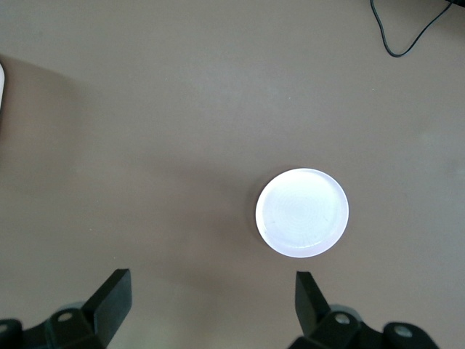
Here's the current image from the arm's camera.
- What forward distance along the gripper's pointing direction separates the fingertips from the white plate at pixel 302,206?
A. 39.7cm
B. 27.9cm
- A
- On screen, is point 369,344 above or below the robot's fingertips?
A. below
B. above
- A
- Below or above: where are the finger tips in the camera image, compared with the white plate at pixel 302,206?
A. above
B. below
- B
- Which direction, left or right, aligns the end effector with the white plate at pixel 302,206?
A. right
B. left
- A
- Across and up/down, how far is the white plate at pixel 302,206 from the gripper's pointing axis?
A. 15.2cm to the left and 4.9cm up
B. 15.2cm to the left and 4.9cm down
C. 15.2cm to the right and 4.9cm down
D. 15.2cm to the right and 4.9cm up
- C
